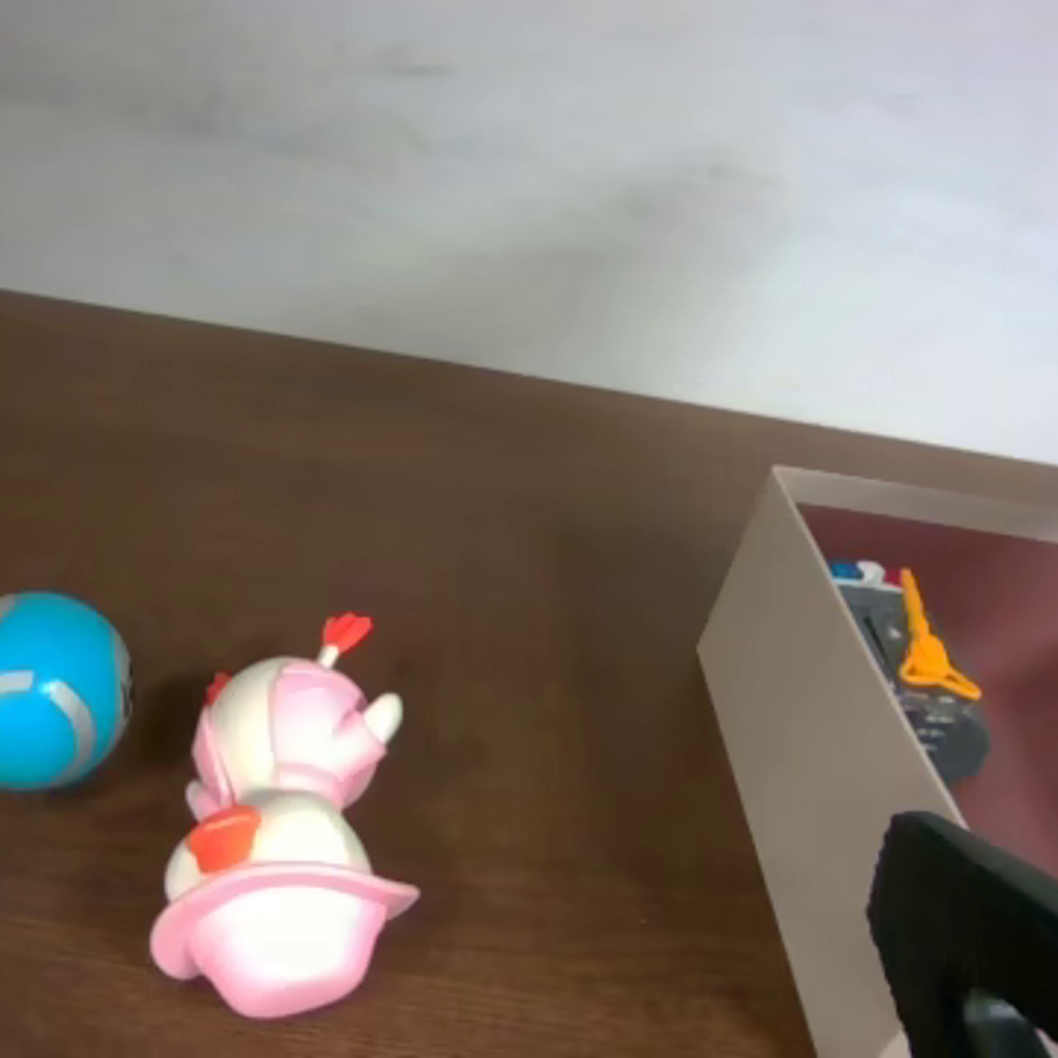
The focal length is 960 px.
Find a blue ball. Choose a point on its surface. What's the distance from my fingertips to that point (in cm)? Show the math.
Where the fingertips would meet: pixel (420, 869), depth: about 9.5 cm
Blue ball: pixel (30, 665), depth: about 26.6 cm
Forward = object depth - fingertip depth = 26.6 - 9.5 = 17.1 cm
Right of the fingertips: about -11.1 cm
Down from the fingertips: about 0.4 cm
Total distance = sqrt(forward^2 + right^2 + down^2) = sqrt(17.1^2 + (-11.1)^2 + 0.4^2) = 20.4 cm
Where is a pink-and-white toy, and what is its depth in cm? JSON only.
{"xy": [280, 909], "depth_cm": 22.8}
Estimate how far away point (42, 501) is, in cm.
42.8
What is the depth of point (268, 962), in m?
0.226
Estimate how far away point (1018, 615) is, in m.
0.401
